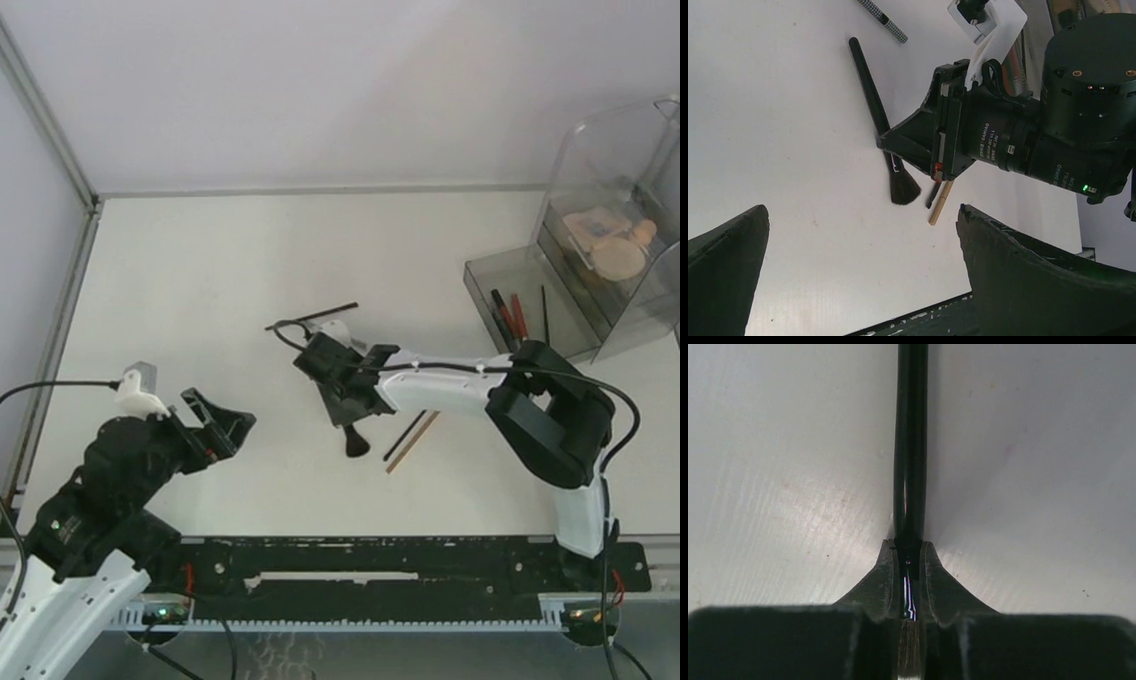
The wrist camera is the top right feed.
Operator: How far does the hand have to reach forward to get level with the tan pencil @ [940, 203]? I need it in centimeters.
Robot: Roughly 15.0cm
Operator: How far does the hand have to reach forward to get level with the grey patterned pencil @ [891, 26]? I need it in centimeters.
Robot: Roughly 30.0cm
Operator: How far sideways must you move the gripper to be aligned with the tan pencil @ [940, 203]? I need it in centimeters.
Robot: 9.9cm right
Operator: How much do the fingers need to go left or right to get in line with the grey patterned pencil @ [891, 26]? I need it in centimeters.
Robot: 3.3cm right
